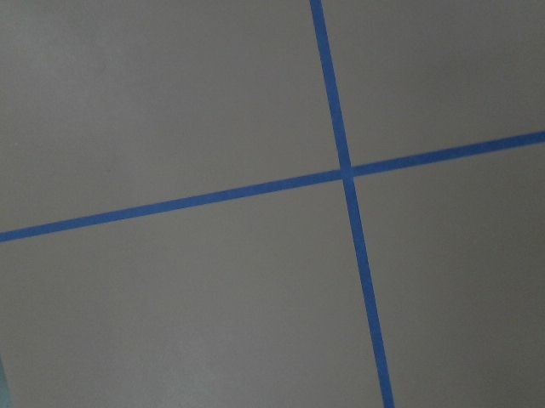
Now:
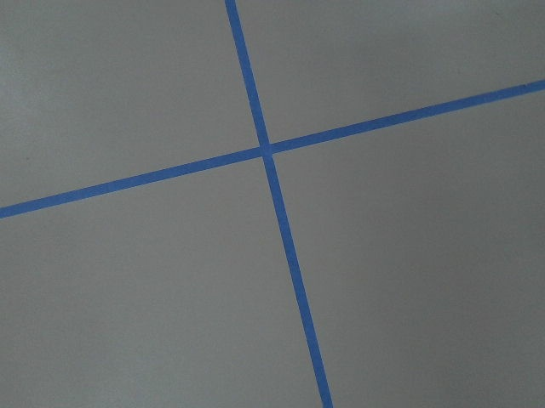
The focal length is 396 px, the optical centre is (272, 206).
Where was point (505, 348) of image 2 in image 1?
[514, 358]
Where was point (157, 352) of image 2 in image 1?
[157, 351]
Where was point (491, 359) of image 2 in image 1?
[499, 369]
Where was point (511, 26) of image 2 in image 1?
out of view
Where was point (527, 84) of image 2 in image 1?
out of view
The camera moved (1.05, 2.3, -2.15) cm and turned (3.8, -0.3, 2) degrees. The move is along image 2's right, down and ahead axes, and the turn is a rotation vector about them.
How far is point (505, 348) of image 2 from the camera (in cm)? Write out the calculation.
In image 1: (514, 358)
Lens distortion: small
Corrected for the turn = (514, 358) rotated by (-3.8, 0.3, -2) degrees = (529, 381)
Shift in y = 381 − 348 = 33 px
Pixels from centre = 381 − 206 = 175 px
Depth = (focal length × move down − pixels from centre × move ahead) ÷ shift = (396 × 2.3 − 175 × (-2.15)) ÷ 33 = (910.8 − (-376.25)) ÷ 33 = 1287.05 ÷ 33 = 39.0 cm
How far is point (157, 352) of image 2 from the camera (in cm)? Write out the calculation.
In image 1: (157, 351)
Lens distortion: small
Corrected for the turn = (157, 351) rotated by (-3.8, 0.3, -2) degrees = (162, 385)
Shift in y = 385 − 352 = 33 px
Pixels from centre = 385 − 206 = 179 px
Depth = (focal length × move down − pixels from centre × move ahead) ÷ shift = (396 × 2.3 − 179 × (-2.15)) ÷ 33 = (910.8 − (-384.85)) ÷ 33 = 1295.65 ÷ 33 = 39.3 cm
